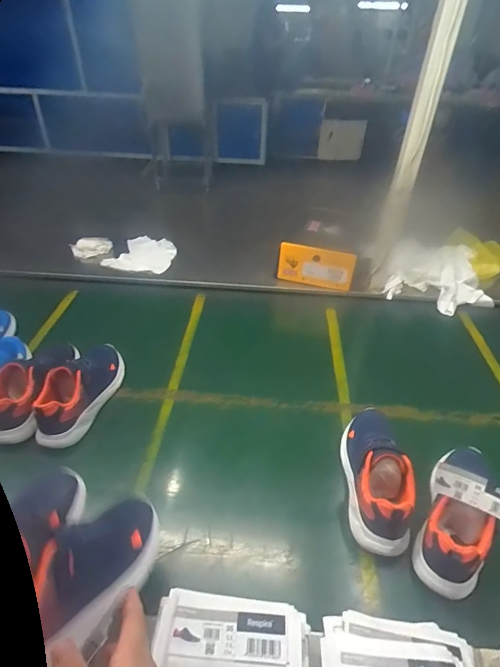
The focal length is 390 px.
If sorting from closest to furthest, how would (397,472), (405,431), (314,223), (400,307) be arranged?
(397,472), (405,431), (400,307), (314,223)

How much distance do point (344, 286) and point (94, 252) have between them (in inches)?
29.66

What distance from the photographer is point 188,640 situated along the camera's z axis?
16.61 inches

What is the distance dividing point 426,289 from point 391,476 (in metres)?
0.636

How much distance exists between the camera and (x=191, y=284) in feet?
3.580

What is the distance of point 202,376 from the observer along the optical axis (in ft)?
4.074

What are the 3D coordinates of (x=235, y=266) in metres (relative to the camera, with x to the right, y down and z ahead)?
(-0.045, -0.208, 1.201)

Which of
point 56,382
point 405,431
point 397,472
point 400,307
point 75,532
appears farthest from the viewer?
point 400,307

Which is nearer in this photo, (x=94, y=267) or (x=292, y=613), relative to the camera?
(x=292, y=613)

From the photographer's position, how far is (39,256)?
1161 mm

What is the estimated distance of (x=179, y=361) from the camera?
34.13 inches

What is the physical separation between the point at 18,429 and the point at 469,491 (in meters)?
0.718

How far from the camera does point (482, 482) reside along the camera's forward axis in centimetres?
51.8

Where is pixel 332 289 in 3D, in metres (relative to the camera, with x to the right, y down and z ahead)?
(0.224, -0.121, 1.062)

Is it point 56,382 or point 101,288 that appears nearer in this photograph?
point 56,382

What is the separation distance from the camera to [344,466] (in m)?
0.654

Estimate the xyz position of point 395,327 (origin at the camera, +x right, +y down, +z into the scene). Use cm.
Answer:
(39.5, -1.7, 105.6)

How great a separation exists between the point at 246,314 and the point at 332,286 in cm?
25.7

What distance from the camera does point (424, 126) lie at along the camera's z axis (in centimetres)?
84.6

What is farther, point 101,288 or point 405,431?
point 101,288

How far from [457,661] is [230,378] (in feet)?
2.960

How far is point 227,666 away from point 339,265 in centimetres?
85.0

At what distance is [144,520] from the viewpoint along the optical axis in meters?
0.468
